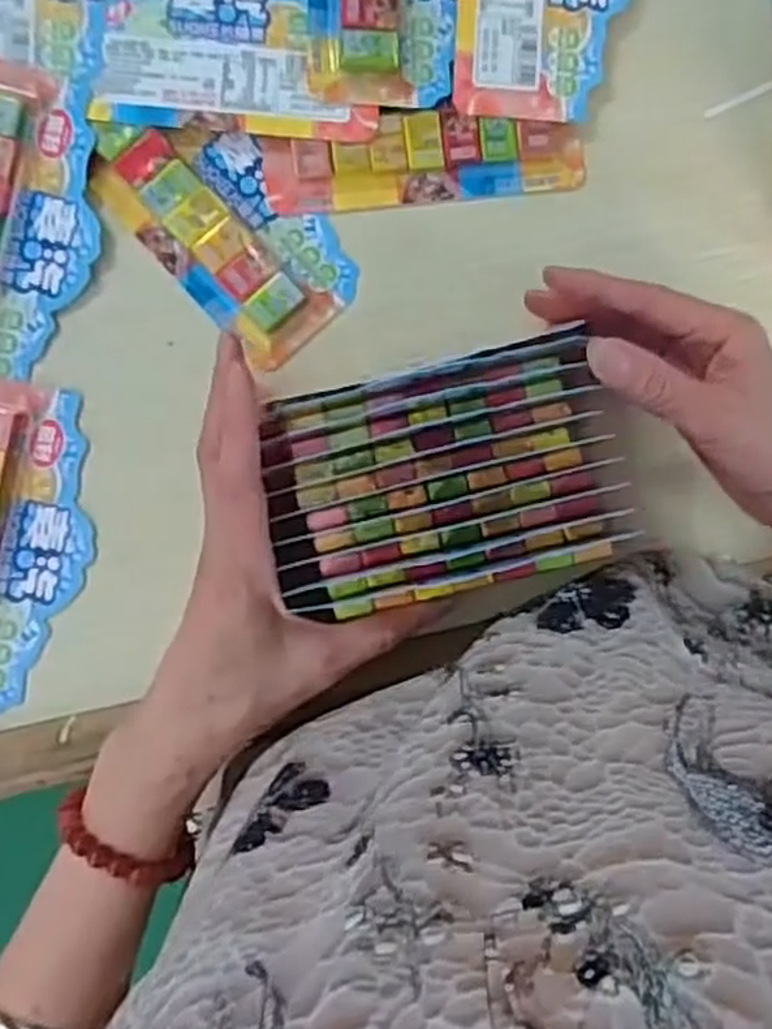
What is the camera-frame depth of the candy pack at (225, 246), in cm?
40.0
